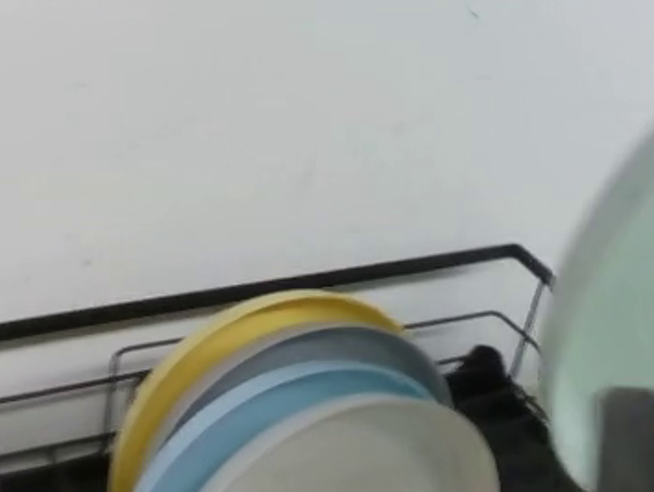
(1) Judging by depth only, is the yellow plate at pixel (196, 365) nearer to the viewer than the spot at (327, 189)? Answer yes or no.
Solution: Yes.
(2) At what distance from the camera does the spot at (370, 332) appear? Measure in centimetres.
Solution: 54.7 cm.
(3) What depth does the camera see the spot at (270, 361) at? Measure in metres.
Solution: 0.517 m.
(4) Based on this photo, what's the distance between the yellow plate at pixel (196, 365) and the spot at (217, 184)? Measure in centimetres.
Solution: 14.4 cm.
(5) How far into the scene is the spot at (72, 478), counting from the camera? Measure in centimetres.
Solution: 67.0 cm.
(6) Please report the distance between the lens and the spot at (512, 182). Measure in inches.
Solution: 29.6 in.
